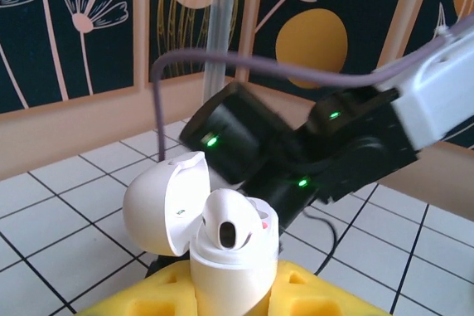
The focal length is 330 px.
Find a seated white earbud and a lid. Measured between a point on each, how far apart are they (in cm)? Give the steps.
Seated white earbud: pixel (229, 227), depth ≈ 7.2 cm
Lid: pixel (162, 211), depth ≈ 7.1 cm
Offset across the image ≈ 1.5 cm
Depth offset = 7.2 - 7.1 = 0.1 cm
Total distance = √(offset across the image² + depth offset²) = √(1.5² + 0.1²) = 1.5 cm
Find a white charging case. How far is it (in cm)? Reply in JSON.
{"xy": [234, 290], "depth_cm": 7.2}
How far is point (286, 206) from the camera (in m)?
0.271
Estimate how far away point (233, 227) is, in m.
0.072
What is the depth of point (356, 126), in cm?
23.4
